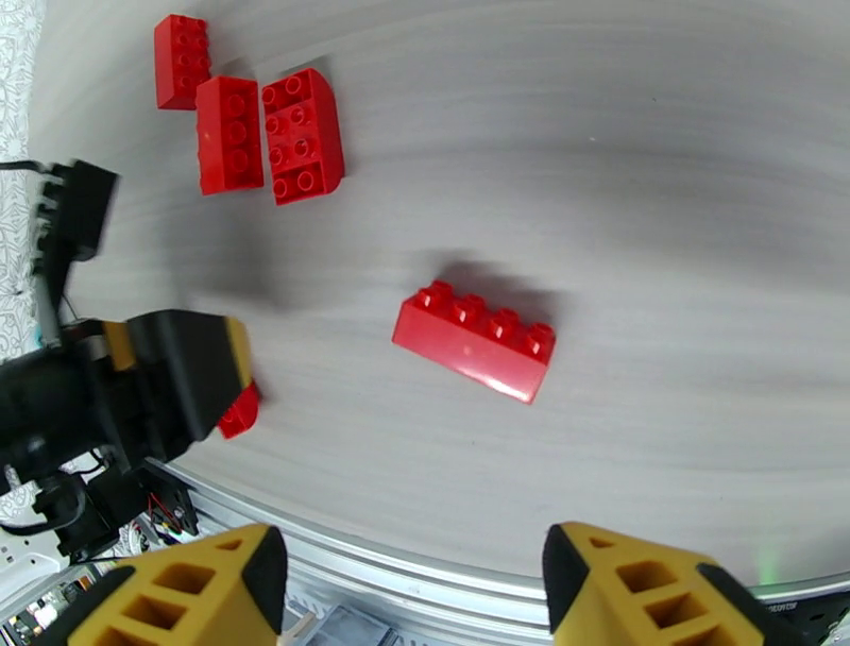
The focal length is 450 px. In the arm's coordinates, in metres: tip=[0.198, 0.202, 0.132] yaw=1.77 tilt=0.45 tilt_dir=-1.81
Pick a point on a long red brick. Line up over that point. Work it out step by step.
Long red brick: pixel (473, 341)
Spot straight below the gripper: (522, 392)
Offset right in the picture ≈ -0.020 m
Offset up in the picture ≈ 0.017 m
Picture right, in the arm's axes = (cos(yaw), sin(yaw)) = (cos(1.77), sin(1.77)) = (-0.198, 0.980)
Picture up, in the arm's axes = (-sin(yaw), cos(yaw)) = (-0.980, -0.198)
Move = offset right · picture right + offset up · picture up = -0.020 · (-0.198, 0.980) + 0.017 · (-0.980, -0.198) = (-0.013, -0.023) m
Goal = tip + move = (0.198, 0.202) + (-0.013, -0.023) = (0.185, 0.179) m
Length of the move = √((-0.013)² + (-0.023)²) = 0.026 m
Lined up before the move (within 0.02 m)? 0.026 ≥ 0.02, so no
